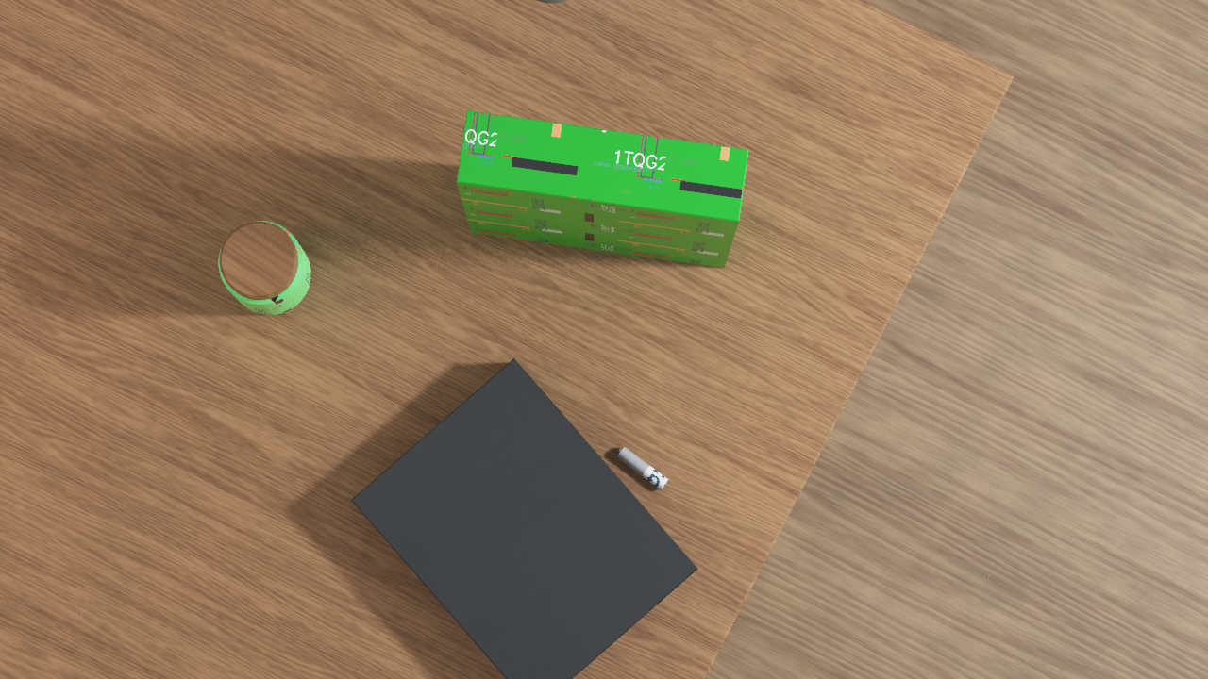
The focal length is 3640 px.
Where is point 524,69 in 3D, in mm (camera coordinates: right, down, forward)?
(-63, -215, 2896)

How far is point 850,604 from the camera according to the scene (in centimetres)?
358.3

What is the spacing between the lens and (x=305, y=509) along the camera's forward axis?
2.86m

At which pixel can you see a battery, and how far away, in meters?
(642,468), 2.857 meters

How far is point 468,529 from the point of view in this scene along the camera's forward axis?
111.21 inches

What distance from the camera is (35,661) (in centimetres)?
285.2

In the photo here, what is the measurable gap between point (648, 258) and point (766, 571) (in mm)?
772

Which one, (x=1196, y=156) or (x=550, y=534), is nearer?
(x=550, y=534)

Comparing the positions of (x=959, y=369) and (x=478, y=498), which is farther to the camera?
(x=959, y=369)

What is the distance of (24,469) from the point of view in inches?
112.84

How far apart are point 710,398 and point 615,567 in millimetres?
158

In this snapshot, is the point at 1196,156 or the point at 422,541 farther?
the point at 1196,156

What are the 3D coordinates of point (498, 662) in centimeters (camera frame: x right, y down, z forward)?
(-8.1, 25.0, 281.5)

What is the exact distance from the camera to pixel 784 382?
2874 millimetres

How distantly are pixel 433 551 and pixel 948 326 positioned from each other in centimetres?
93.4

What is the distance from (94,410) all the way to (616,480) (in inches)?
16.42

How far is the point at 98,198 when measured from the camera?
9.468ft

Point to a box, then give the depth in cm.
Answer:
[524,532], 282.5 cm

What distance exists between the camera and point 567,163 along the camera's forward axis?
8.491 ft
